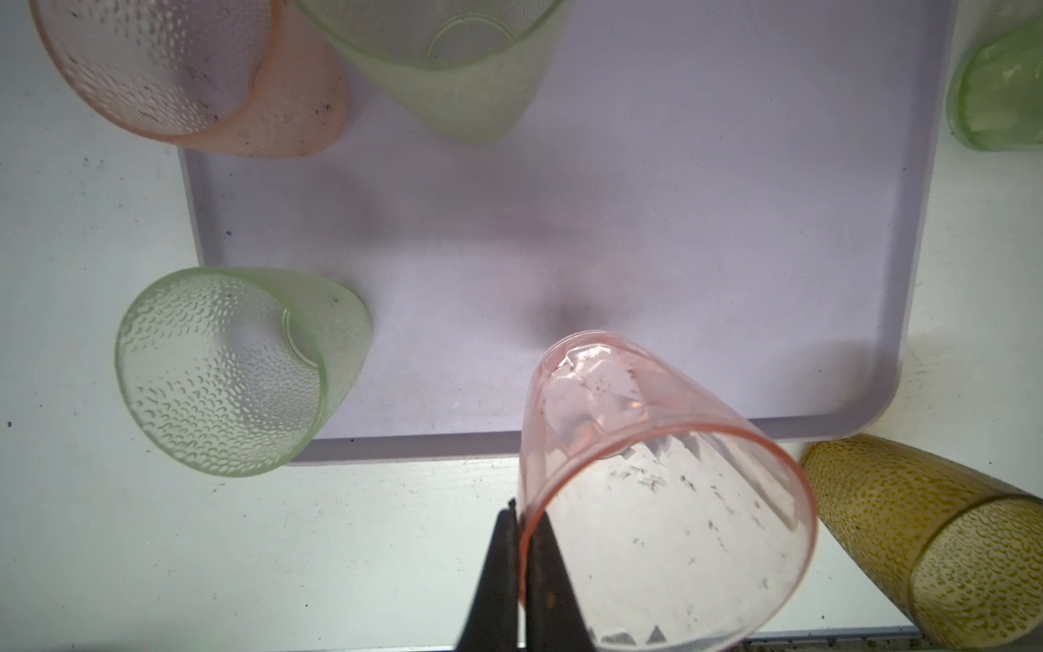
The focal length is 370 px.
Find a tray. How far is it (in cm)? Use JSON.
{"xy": [693, 207], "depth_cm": 19.7}
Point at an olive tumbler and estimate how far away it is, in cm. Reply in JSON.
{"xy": [940, 531], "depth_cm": 15.2}
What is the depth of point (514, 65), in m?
0.095
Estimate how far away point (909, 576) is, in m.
0.157
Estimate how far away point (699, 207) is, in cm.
19.7
